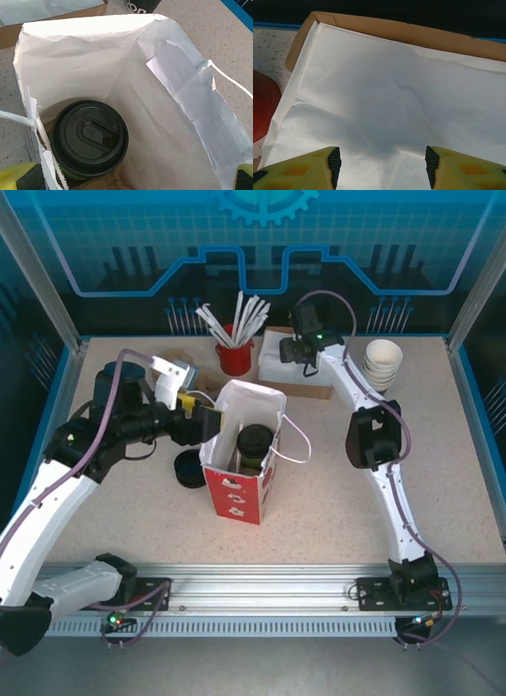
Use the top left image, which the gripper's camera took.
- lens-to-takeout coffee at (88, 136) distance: 30.1 cm
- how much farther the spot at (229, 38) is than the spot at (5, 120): 25.8 cm
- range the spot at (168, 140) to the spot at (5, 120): 25.4 cm
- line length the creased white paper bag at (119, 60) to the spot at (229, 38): 47.5 cm
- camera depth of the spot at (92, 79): 31.3 cm
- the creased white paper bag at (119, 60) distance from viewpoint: 28.9 cm
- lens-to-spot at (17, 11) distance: 44.9 cm
